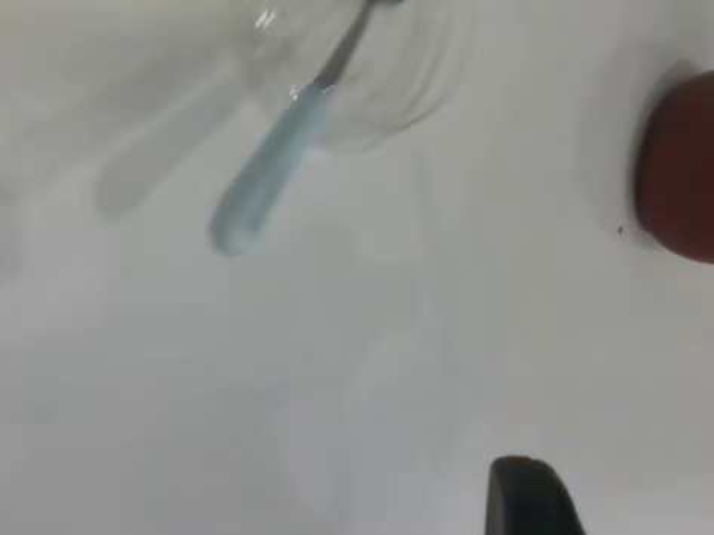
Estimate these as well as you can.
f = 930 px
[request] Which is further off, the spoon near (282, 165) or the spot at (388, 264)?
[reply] The spot at (388, 264).
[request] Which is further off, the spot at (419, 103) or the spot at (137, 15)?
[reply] The spot at (419, 103).
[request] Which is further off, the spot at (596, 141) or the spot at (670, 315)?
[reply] The spot at (670, 315).
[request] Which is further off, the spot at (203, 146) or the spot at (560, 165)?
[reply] The spot at (560, 165).
